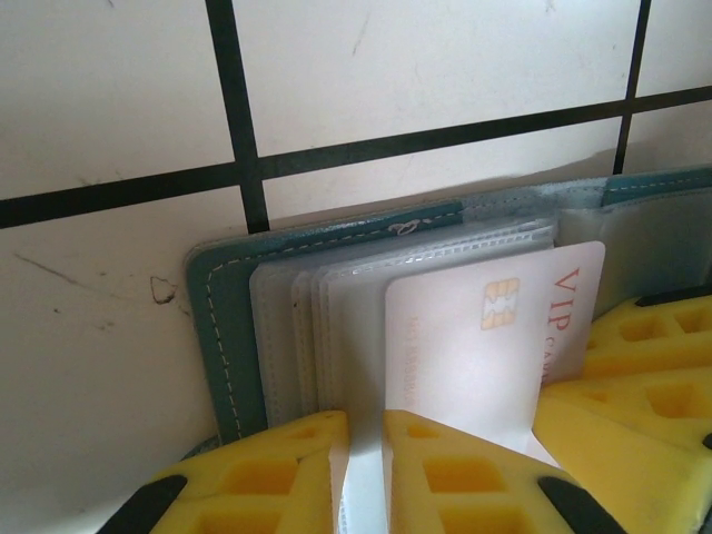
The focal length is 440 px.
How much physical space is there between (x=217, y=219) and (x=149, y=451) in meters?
0.05

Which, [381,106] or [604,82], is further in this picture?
[604,82]

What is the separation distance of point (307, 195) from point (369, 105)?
20 millimetres

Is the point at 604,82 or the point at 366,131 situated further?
the point at 604,82

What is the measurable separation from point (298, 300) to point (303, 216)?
0.02m

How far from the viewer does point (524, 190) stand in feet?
0.32

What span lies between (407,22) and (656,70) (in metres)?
0.08

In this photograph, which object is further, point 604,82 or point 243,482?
point 604,82

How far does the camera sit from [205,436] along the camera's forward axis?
89mm

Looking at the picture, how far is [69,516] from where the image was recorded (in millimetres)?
82

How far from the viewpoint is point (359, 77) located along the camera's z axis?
0.08 m

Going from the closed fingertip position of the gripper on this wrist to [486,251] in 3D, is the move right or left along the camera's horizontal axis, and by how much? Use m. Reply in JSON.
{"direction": "right", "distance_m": 0.026}

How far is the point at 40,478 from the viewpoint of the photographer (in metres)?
0.08

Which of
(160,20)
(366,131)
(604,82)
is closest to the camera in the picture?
(160,20)

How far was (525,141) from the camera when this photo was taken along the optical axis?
101mm

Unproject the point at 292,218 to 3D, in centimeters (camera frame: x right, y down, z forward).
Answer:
(-1.1, -0.9, 8.2)

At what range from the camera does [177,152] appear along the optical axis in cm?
6.9

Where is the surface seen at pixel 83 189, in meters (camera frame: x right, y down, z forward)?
(-0.040, -0.012, 0.065)

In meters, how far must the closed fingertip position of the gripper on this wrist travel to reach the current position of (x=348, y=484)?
0.01

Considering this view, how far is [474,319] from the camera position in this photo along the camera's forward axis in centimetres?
9.4

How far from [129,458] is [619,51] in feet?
0.46

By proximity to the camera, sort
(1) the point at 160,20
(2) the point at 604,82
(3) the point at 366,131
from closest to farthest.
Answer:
(1) the point at 160,20, (3) the point at 366,131, (2) the point at 604,82

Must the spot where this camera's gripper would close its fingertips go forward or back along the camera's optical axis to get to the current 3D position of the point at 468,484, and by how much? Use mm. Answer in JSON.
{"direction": "back", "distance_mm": 22}

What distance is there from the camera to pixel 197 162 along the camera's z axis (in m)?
0.07

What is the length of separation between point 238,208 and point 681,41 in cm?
12.1

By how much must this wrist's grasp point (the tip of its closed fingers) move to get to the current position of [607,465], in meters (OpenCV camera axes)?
(0.054, 0.008, 0.001)

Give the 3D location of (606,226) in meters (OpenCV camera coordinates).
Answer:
(0.060, -0.010, 0.104)
